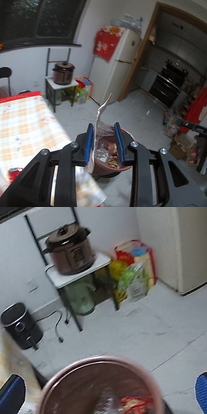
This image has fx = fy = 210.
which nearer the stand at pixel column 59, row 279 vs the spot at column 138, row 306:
the stand at pixel column 59, row 279
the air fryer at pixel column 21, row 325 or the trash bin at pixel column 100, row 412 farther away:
the air fryer
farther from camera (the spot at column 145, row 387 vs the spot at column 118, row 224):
the spot at column 118, row 224
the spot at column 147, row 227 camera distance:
4.8 feet
